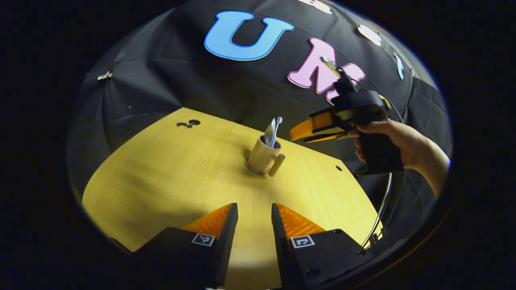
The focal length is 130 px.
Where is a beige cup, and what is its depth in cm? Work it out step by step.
Pixel: (264, 162)
Endpoints: (252, 149), (280, 165)
Span in pixels = √((280 − 252)² + (165 − 149)²) = 32 px
Actual span ≈ 9.6 cm
Distance from the camera = focal length × actual span / span in pixels = 130 × 9.6 / 32 = 39.0 cm
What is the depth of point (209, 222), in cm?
9.5
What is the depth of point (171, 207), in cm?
19.5
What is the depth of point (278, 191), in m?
0.37
